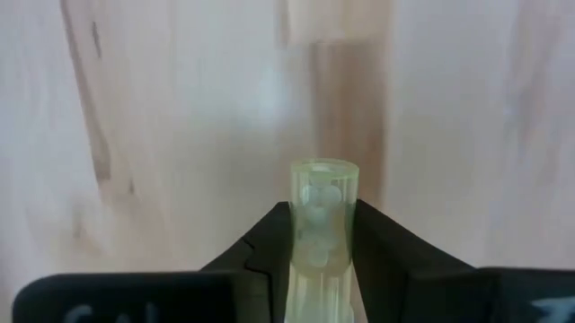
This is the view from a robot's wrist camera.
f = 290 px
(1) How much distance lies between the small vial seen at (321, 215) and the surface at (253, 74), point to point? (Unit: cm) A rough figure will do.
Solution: 6 centimetres
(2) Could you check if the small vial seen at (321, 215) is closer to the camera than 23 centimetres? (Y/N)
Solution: Y
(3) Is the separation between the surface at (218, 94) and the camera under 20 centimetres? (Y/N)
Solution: Y
